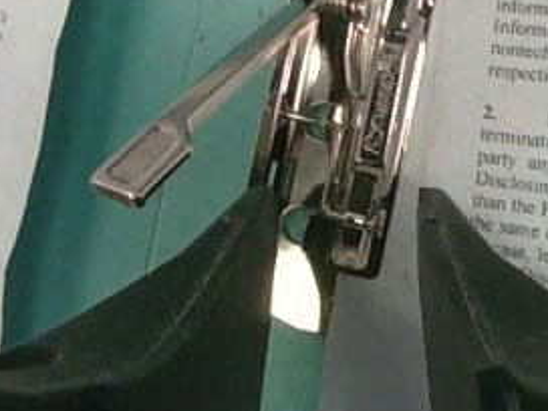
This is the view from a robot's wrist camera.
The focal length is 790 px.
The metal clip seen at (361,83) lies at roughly 16 centimeters from the camera.
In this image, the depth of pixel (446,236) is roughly 12 centimeters.
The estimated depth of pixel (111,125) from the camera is 19 centimeters.
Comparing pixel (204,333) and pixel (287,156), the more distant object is pixel (287,156).
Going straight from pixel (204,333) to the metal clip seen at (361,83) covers 8 centimeters.
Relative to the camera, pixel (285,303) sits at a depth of 17 centimeters.
